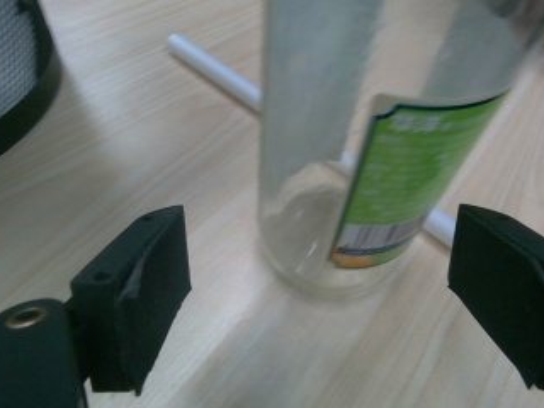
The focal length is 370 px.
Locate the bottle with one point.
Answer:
(332, 145)

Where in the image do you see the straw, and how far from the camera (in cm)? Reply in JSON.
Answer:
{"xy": [213, 70], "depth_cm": 23.3}

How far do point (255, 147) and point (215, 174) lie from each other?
0.029 meters

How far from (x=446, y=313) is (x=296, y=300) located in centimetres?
6.3

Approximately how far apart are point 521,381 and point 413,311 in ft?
0.147

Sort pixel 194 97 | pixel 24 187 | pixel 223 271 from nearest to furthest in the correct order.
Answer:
pixel 223 271 < pixel 24 187 < pixel 194 97

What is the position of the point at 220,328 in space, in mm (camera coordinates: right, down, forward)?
(-20, 49, 144)

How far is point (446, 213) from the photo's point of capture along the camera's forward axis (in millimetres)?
182

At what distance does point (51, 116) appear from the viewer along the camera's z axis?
209 millimetres

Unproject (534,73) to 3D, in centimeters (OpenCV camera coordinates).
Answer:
(19.5, -9.6, 26.5)

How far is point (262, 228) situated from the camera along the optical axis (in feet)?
0.514

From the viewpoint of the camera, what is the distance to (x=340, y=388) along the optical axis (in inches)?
5.21

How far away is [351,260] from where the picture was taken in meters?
0.131

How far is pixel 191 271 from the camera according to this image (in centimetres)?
15.8

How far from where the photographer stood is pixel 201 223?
0.566 feet

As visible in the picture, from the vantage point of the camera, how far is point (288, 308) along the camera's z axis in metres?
0.150

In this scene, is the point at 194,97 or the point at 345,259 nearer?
the point at 345,259

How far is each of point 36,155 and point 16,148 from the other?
0.012 m

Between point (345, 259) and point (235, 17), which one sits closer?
point (345, 259)
